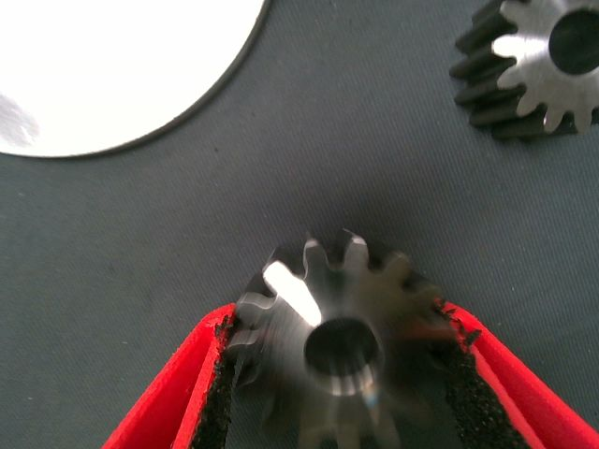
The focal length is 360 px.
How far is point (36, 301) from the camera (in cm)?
11.1
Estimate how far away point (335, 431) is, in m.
0.075
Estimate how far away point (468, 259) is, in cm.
11.4
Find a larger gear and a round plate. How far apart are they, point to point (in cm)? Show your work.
Larger gear: at (298, 341), depth ≈ 7.6 cm
Round plate: at (98, 74), depth ≈ 9.5 cm
Offset in the image plane ≈ 8.4 cm
Depth offset = 9.5 − 7.6 = 1.9 cm
Straight-line distance = √(offset in the image plane² + depth offset²) = √(8.4² + 1.9²) = 8.6 cm
